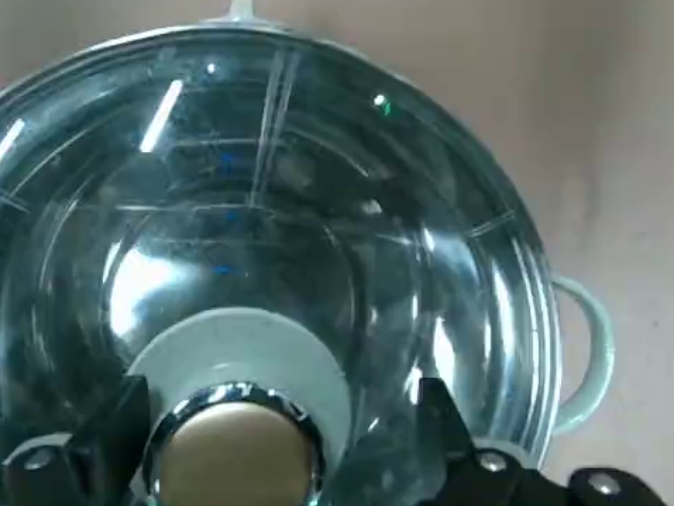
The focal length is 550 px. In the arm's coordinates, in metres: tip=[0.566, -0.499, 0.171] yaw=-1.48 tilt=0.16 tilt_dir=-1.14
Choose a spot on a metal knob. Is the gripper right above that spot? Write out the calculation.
Metal knob: at (236, 463)
Going straight down, the gripper lands at: (285, 393)
Offset right in the image ≈ -0.014 m
Offset up in the image ≈ -0.008 m
Image right, in the arm's axes = (cos(yaw), sin(yaw)) = (cos(-1.48), sin(-1.48)) = (0.091, -0.996)
Image up, in the arm's axes = (-sin(yaw), cos(yaw)) = (0.996, 0.091)
Move = offset right × image right + offset up × image up = -0.014 × (0.091, -0.996) + (-0.008) × (0.996, 0.091) = (-0.009, 0.013) m
Goal = tip + move = (0.566, -0.499) + (-0.009, 0.013) = (0.557, -0.486) m
Distance to move = √((-0.009)² + 0.013²) = 0.016 m
Lined up (within 0.02 m)? 0.016 < 0.02, so yes
